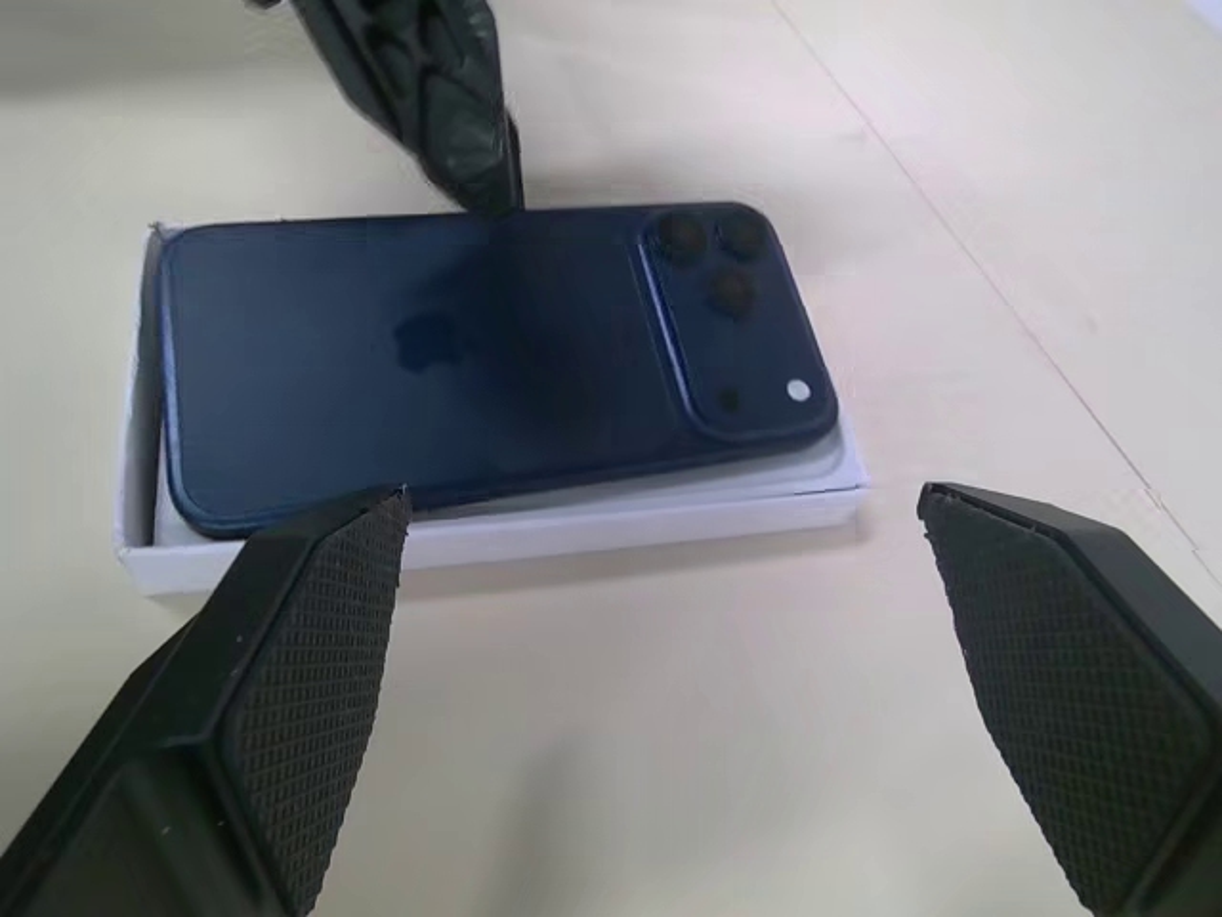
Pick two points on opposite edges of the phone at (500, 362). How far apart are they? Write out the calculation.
True size: about 16.5 cm
Edges: (165, 385), (814, 341)
Size in the image = sqrt((814 - 165)^2 + (385 - 341)^2) = 650 px
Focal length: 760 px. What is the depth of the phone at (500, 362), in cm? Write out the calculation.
Distance from the camera = focal length * true size / size in the image = 760 * 16.5 / 650 = 19.3 cm
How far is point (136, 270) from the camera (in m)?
0.187
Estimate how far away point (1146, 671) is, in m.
0.061
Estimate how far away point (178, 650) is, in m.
0.062
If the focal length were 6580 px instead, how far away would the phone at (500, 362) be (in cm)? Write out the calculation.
Distance from the camera = focal length * true size / size in the image = 6580 * 16.5 / 650 = 167.0 cm
